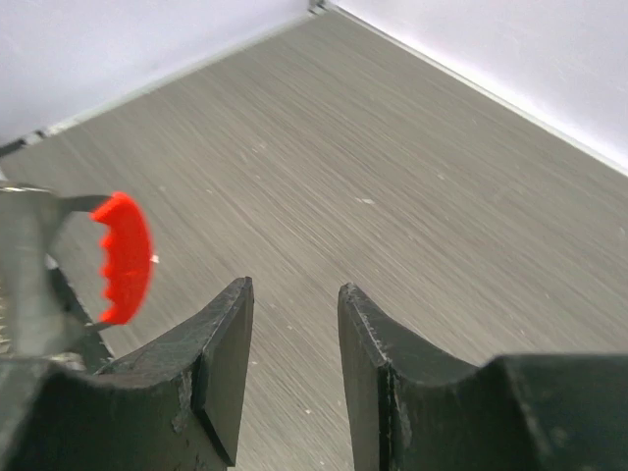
**Guess how far point (421, 51) is from the lens. (Unit: millimeters) Answer in a sentence.**
It's 816 mm away.

**Guess how far point (511, 44) is from the lens. (Unit: millimeters) Answer in a sentence.**
It's 700 mm away.

**Guess how far point (497, 274) is from the lens. (Unit: millimeters) Answer in a sentence.**
It's 534 mm away.

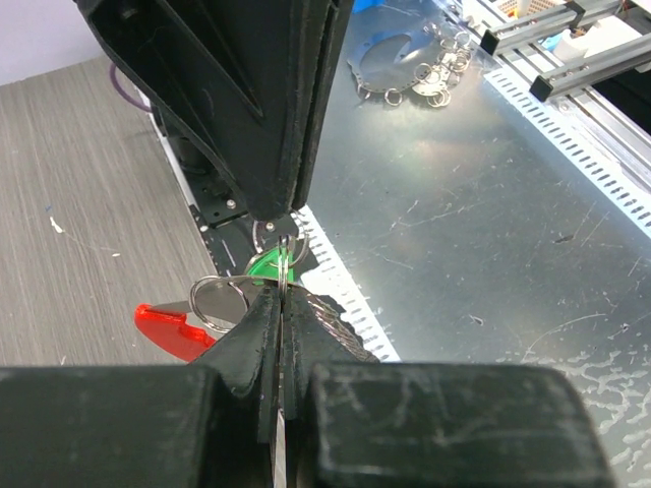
**Guess how far point (70, 63) is from the lens. (Unit: millimeters) Answer in a sentence.**
It's 643 mm away.

**Guess how far point (508, 201) is from the lens. (Unit: millimeters) Answer in a sentence.**
It's 550 mm away.

**Guess how far point (585, 356) is from the lens. (Unit: millimeters) Answer in a sentence.**
It's 458 mm away.

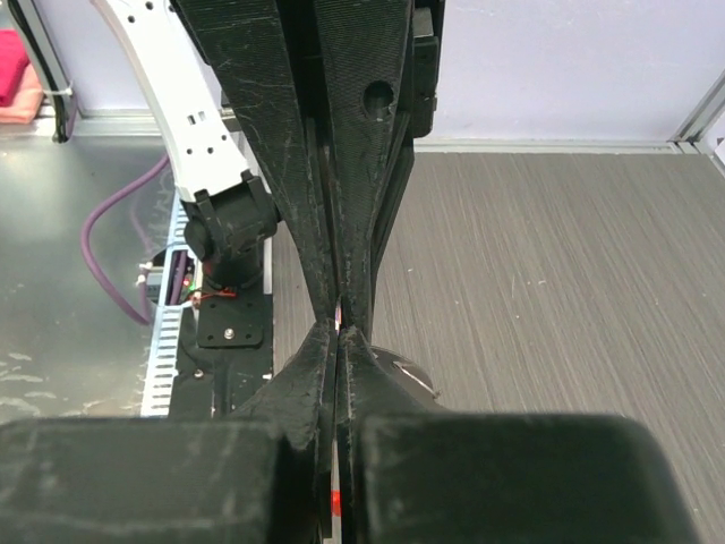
**Guess how far point (50, 201) is from the lens. (Unit: millimeters) Answer in a sentence.**
It's 616 mm away.

**Guess how far point (144, 228) is from the lens. (Unit: millimeters) Answer in a sentence.**
It's 606 mm away.

**Guess how far point (168, 240) is from the lens. (Unit: millimeters) Answer in a sentence.**
It's 598 mm away.

